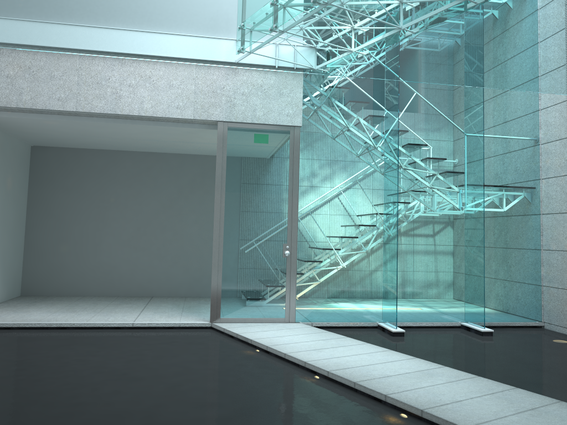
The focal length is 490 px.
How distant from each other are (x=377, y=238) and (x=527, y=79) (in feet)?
10.5

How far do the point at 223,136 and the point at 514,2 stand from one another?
3292 millimetres

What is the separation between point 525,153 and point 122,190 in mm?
5142

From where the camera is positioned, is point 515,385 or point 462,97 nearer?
point 515,385

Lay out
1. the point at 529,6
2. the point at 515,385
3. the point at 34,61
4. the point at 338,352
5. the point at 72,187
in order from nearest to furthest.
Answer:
the point at 529,6 → the point at 515,385 → the point at 338,352 → the point at 34,61 → the point at 72,187

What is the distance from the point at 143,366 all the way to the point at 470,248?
3.57 meters

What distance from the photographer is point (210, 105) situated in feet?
16.5

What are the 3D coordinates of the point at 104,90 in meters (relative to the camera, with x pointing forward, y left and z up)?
(4.88, 1.77, 1.04)

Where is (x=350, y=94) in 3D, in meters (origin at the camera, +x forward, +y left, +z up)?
(5.33, -0.72, 1.09)

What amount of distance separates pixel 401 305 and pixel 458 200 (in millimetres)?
1322

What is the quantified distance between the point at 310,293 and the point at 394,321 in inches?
34.6

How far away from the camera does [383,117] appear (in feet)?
17.6

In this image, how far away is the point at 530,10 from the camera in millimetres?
2254

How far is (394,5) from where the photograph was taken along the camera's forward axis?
7.03 feet

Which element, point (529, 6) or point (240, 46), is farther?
point (529, 6)

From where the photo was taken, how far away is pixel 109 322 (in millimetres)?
4743

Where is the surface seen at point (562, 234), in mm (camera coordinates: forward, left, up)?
(5265, -2991, -417)

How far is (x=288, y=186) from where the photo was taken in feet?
16.9

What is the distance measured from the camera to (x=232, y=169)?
16.6ft

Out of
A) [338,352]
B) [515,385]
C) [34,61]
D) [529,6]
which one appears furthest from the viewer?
[34,61]

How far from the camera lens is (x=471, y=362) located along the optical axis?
385 centimetres

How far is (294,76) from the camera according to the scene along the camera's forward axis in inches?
205

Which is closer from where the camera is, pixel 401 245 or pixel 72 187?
pixel 401 245
